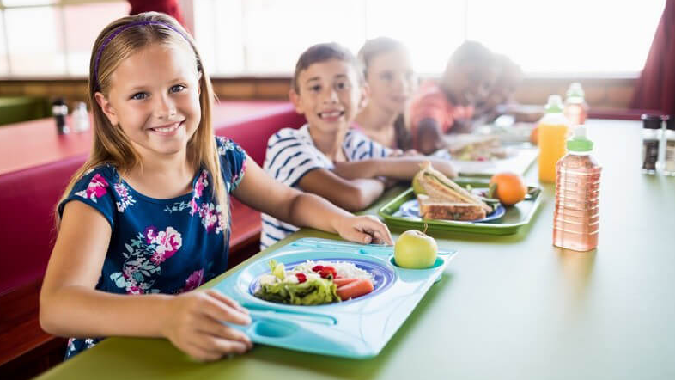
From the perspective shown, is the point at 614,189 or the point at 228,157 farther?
the point at 614,189

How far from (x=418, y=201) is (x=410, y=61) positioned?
1.18 meters

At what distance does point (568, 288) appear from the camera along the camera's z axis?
913mm

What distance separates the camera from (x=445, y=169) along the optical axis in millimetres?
1646

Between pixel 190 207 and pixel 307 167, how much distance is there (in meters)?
0.40

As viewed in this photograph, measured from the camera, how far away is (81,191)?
0.99 m

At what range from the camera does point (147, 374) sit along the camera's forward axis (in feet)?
2.20

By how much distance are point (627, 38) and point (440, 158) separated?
2.57 meters

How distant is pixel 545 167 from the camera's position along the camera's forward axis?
5.43ft

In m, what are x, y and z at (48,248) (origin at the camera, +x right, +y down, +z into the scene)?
(-0.90, 0.18, 1.88)

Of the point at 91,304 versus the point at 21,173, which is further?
the point at 21,173

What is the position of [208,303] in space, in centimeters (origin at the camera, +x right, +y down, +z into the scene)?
(-15, 13, 71)

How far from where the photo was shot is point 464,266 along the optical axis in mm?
1013

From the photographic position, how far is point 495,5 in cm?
400

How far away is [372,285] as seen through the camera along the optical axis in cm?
89

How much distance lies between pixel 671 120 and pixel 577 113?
599mm

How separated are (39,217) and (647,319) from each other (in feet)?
5.55

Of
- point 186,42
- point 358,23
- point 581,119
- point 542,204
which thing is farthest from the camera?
point 358,23

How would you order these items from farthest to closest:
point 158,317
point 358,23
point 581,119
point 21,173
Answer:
point 358,23, point 581,119, point 21,173, point 158,317

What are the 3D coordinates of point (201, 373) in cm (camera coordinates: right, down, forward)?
(-15, 20, 67)

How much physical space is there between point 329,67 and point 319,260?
2.64 ft

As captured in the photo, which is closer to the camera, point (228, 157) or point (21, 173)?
point (228, 157)

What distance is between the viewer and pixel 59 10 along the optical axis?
5405 millimetres
